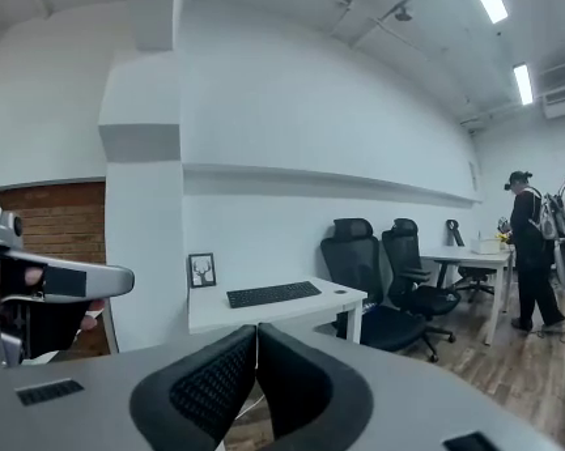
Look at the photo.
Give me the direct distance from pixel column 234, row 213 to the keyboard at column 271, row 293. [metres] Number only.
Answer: 0.588
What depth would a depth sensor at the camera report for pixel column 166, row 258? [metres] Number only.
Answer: 0.885
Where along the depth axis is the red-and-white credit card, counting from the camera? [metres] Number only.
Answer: not visible
